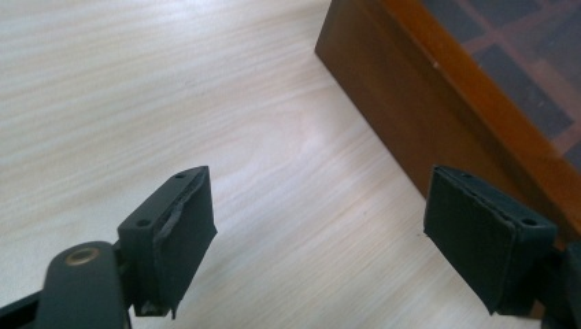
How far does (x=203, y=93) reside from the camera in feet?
0.56

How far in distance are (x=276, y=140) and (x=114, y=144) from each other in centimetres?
8.3

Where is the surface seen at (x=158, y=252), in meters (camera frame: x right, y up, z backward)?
(-0.028, -0.019, -0.062)

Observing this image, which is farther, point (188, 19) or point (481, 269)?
point (188, 19)

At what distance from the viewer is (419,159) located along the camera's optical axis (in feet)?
0.54

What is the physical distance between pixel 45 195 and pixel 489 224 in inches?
6.68

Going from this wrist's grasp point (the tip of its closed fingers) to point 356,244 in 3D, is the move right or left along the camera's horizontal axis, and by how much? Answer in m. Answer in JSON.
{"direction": "right", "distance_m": 0.025}

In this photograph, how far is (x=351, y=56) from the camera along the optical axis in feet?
0.58

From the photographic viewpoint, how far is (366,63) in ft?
0.56

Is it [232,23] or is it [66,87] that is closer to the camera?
[66,87]

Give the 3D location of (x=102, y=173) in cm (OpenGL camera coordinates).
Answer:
(-9.1, -0.4, -14.2)

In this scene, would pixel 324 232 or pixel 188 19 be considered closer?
pixel 324 232

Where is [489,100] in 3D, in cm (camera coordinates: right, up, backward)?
(8.7, 2.8, -13.0)

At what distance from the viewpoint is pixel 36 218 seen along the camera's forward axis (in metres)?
0.13

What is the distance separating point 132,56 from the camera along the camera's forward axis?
17.2 centimetres

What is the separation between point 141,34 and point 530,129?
0.691 feet

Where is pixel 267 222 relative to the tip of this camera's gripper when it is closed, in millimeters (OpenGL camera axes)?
(-21, -22, -36)

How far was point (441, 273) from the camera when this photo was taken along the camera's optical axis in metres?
0.16

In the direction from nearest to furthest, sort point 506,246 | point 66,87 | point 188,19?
point 506,246 → point 66,87 → point 188,19

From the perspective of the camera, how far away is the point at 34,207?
0.13 metres

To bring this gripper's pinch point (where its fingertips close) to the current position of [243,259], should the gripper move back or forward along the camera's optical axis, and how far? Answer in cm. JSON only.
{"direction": "forward", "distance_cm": 2.6}

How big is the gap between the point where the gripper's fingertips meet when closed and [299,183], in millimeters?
48

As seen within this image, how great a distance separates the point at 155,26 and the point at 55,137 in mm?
89

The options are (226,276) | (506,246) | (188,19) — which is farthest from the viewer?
(188,19)

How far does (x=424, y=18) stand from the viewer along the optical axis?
0.473 ft

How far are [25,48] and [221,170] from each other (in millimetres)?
126

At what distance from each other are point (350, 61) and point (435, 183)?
0.11m
